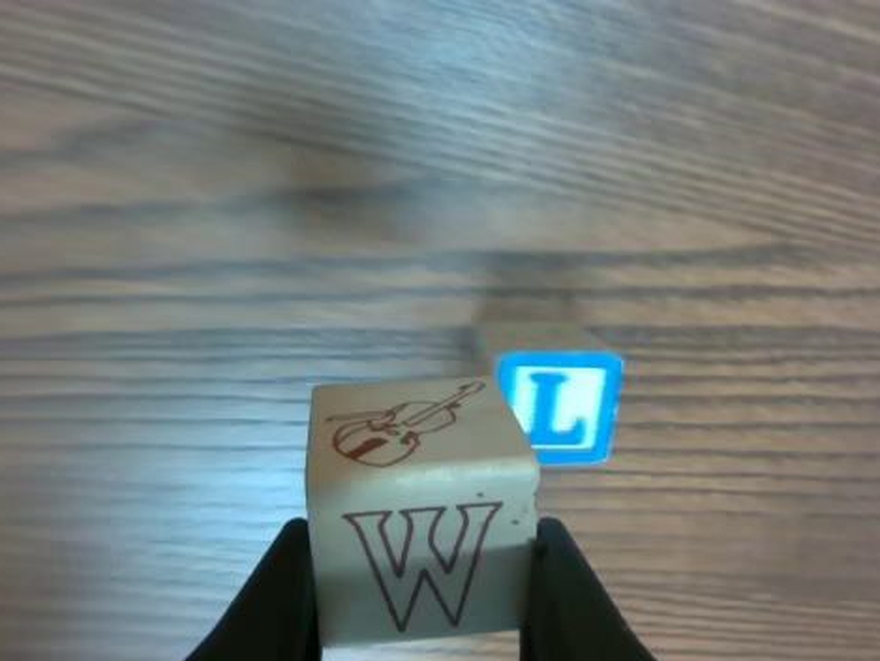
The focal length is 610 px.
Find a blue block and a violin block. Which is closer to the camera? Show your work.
Blue block: pixel (558, 385), depth ≈ 14.2 cm
Violin block: pixel (421, 459), depth ≈ 7.7 cm
Depths: 7.7 < 14.2
Answer: violin block
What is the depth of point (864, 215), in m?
0.172
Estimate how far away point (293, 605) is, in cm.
7.5
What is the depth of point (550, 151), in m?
0.157
